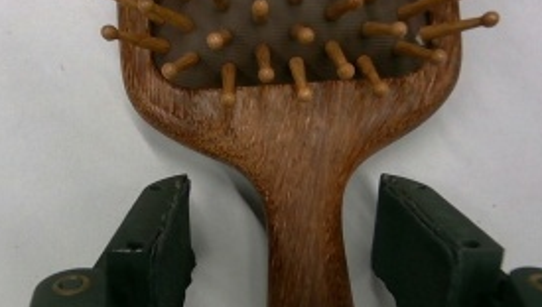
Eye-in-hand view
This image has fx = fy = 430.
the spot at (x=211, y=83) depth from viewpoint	3 inches.
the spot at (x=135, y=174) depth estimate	4 inches.
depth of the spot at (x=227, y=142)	4 inches.
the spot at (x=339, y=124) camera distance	4 inches.
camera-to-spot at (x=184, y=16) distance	3 inches.
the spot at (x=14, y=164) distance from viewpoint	4 inches.
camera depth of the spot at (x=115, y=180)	4 inches.
